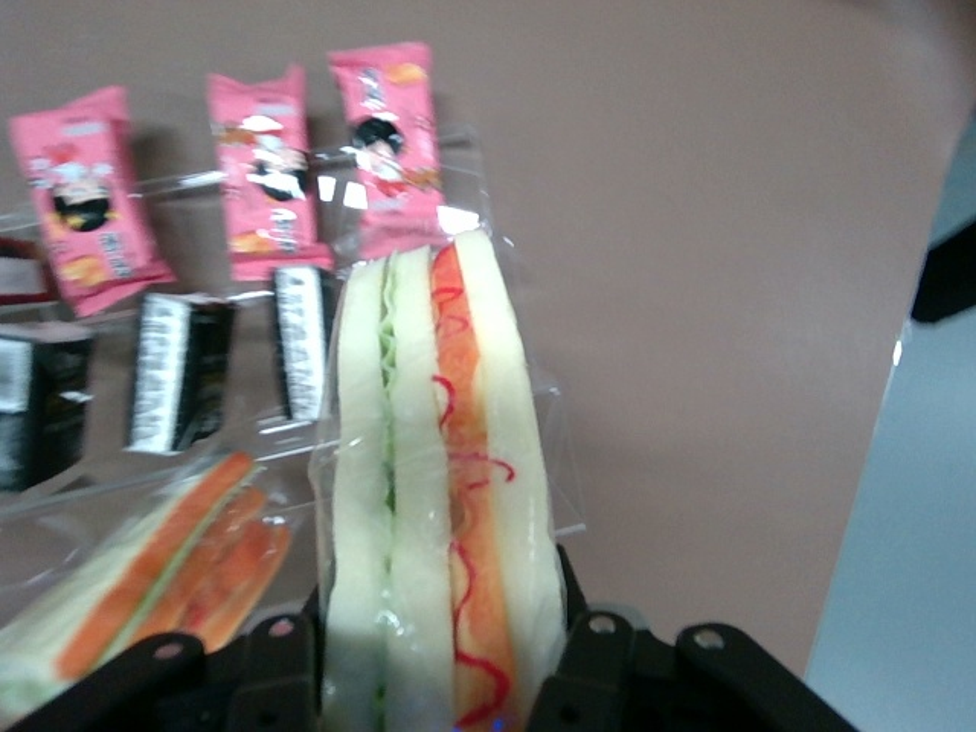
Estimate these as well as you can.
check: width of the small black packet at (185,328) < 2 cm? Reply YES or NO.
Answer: NO.
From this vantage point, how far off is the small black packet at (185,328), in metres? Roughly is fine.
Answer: 0.27 m.
